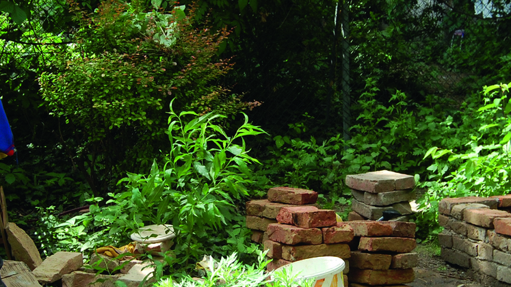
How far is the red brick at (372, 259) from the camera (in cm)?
434.8
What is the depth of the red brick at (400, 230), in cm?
437.1
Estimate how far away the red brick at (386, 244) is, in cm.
433.2
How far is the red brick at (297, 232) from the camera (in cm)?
416.0
